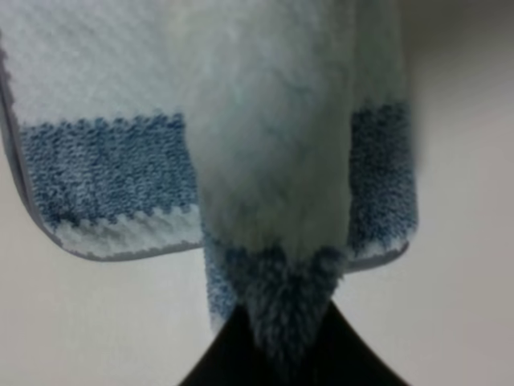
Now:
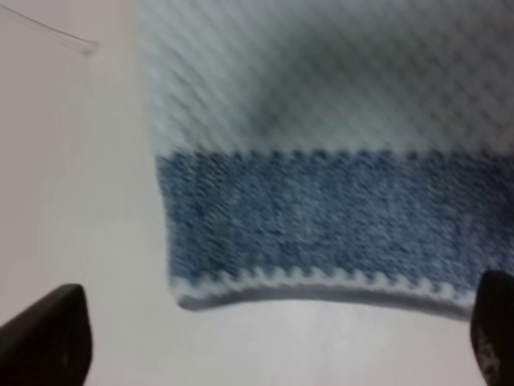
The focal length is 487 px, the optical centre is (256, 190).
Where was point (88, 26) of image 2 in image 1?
out of view
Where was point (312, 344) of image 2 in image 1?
[181, 294]
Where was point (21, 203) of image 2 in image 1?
out of view
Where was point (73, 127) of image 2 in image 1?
out of view
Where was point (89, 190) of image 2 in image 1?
out of view
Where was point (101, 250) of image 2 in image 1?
out of view
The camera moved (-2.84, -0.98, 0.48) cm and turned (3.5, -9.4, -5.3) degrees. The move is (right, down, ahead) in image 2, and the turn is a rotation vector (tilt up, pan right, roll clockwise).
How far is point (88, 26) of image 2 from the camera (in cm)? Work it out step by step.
In image 1: out of view, so can't triangulate
Depth ≈ 22.6 cm
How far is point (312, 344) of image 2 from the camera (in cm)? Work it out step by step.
In image 1: (181, 294)
Lens distortion: small
Corrected for the turn = (181, 294) rotated by (-3.5, 9.4, 5.3) degrees = (250, 320)
Shift in x = 250 − 312 = -62 px
Pixels from centre = 250 − 256 = -6 px
Depth = (focal length × move right − pixels from centre × move ahead) ÷ shift = (487 × (-2.84) − (-6) × 0.48) ÷ (-62) = (-1383.08 − (-2.88)) ÷ (-62) = -1380.2 ÷ (-62) = 22.3 cm
